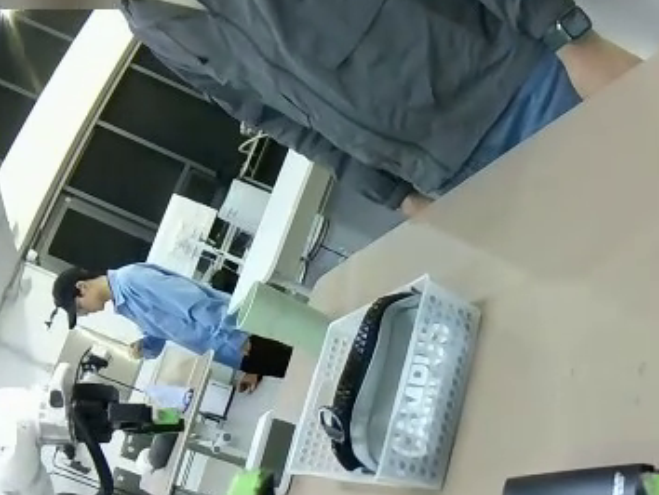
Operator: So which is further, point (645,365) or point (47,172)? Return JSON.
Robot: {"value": "point (47,172)"}
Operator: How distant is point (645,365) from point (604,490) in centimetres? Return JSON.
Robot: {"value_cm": 10.4}
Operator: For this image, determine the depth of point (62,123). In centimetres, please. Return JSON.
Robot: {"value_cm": 553.3}
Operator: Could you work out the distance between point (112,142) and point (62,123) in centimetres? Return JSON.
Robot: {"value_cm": 48.7}
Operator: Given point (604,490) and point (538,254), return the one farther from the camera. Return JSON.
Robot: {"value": "point (538,254)"}
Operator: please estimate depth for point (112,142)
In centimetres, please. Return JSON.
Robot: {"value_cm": 570.8}
